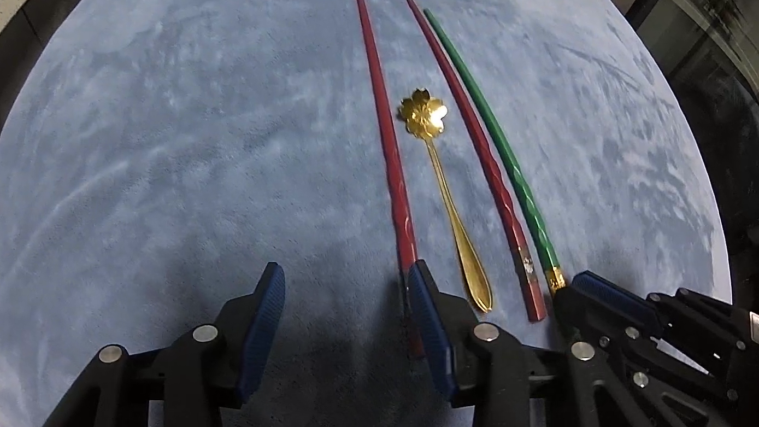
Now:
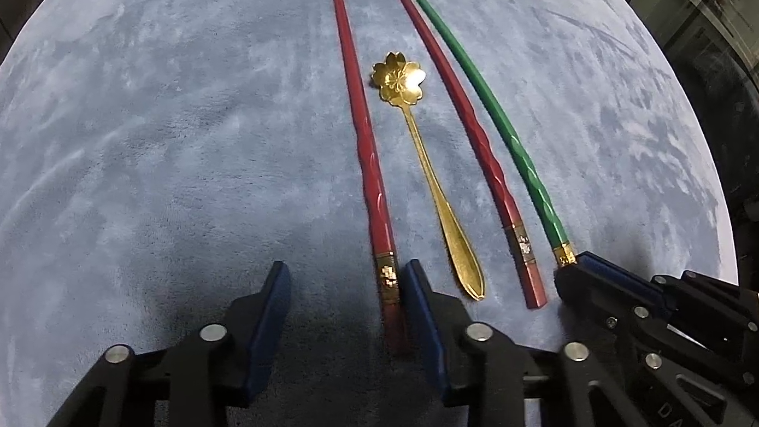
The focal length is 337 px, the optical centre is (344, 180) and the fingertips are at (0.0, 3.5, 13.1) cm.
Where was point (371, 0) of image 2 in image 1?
[399, 36]
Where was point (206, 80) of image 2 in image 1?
[249, 105]
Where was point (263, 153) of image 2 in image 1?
[303, 177]
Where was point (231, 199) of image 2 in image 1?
[275, 217]
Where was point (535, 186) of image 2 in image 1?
[531, 213]
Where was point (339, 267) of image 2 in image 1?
[369, 280]
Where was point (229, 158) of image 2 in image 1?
[273, 180]
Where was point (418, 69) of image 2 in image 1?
[441, 105]
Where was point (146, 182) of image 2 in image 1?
[194, 197]
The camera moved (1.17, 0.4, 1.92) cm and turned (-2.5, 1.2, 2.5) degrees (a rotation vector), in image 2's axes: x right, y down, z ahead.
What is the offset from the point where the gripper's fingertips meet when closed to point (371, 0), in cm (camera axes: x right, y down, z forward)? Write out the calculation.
Same point in image 1: (399, 36)
Lens distortion: too large to triangulate
Depth ~ 19.2 cm
Right of the camera ~ 1.7 cm
Down from the camera ~ -11.4 cm
Offset = (right, down, depth) - fingertips = (1.7, -11.4, 19.2) - (0.0, 3.5, 13.1) = (1.7, -14.9, 6.1) cm
Would closing now pinch that exact spot? no
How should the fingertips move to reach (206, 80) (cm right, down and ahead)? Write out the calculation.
Same point in image 1: (249, 105)
Lens distortion: too large to triangulate
Depth ~ 15.3 cm
Right of the camera ~ -6.9 cm
Down from the camera ~ -5.0 cm
Offset = (right, down, depth) - fingertips = (-6.9, -5.0, 15.3) - (0.0, 3.5, 13.1) = (-6.9, -8.5, 2.2) cm
Would closing now pinch that exact spot? no
